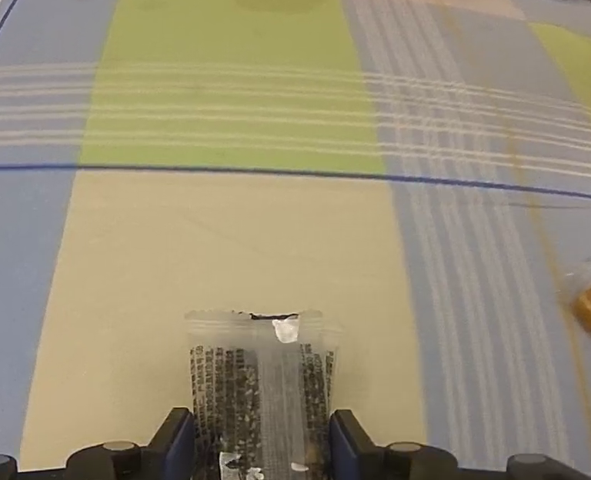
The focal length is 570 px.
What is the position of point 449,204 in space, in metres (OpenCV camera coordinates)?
(0.074, -0.018, 0.271)

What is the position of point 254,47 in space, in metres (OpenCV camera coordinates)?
(-0.023, -0.114, 0.327)

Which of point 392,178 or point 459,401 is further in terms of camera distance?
point 392,178

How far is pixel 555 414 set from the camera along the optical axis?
211 millimetres

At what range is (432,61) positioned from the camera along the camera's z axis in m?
0.340

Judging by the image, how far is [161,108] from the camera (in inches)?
11.30

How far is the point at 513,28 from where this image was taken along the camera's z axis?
385 mm

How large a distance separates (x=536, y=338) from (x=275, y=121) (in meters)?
0.164

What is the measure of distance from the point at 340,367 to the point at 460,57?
0.759ft

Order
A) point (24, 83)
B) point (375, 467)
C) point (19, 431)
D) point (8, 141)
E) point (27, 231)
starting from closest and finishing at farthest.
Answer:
1. point (375, 467)
2. point (19, 431)
3. point (27, 231)
4. point (8, 141)
5. point (24, 83)

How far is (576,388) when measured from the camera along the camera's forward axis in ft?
0.719

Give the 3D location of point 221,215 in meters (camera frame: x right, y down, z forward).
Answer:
(-0.032, -0.011, 0.250)

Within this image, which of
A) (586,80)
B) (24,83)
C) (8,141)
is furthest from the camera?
(586,80)

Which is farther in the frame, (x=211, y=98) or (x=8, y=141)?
(x=211, y=98)

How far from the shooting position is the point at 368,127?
11.61 inches

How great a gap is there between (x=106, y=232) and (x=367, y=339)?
0.119 metres

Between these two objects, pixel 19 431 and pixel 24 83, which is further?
pixel 24 83

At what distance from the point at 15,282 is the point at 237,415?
128 millimetres

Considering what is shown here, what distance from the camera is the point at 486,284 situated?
24.6 centimetres

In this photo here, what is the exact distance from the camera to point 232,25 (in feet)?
1.109

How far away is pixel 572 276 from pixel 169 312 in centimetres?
18.6

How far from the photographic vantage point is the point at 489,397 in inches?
8.39

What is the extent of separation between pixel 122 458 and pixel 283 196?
0.175 meters
